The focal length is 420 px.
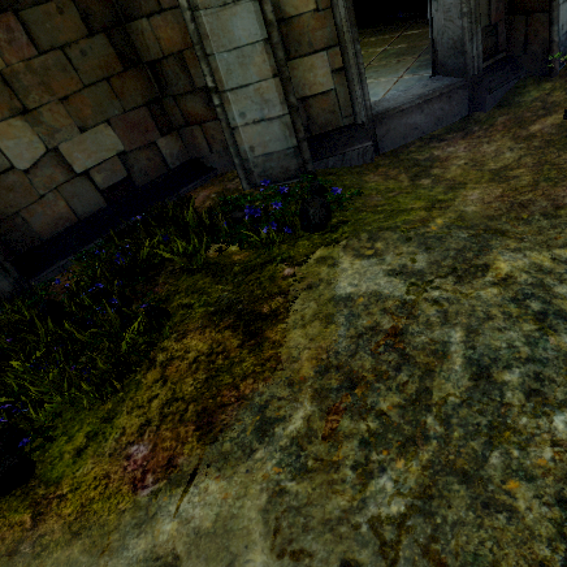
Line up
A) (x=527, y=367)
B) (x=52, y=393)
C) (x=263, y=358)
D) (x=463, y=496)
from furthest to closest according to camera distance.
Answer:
(x=52, y=393)
(x=263, y=358)
(x=527, y=367)
(x=463, y=496)

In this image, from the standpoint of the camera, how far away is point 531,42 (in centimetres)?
596

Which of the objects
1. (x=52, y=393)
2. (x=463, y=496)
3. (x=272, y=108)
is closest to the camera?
(x=463, y=496)

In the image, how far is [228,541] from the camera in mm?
2243

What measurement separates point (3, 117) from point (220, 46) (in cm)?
263

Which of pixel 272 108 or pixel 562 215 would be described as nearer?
pixel 562 215

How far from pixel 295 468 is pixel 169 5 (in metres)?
5.59

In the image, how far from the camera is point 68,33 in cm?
550

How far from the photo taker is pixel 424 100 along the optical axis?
6.06 meters

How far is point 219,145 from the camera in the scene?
6388 mm

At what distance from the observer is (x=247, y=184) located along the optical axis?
5.73 metres

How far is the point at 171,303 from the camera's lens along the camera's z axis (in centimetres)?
422

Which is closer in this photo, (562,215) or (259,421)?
(259,421)

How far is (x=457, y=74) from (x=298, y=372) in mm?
5590

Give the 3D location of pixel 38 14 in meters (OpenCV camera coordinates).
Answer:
(-2.73, -3.02, 5.30)

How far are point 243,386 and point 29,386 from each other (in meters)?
1.70

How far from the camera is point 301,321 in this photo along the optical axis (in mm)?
3429

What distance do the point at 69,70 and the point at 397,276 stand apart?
4.80 metres

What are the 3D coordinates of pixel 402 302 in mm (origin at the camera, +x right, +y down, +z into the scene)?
(960, 158, 3229)

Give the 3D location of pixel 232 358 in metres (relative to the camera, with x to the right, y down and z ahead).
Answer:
(-0.39, 0.61, 3.36)

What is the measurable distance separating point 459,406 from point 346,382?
2.50ft

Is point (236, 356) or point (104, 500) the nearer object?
point (104, 500)

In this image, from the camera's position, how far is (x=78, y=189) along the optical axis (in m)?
5.90
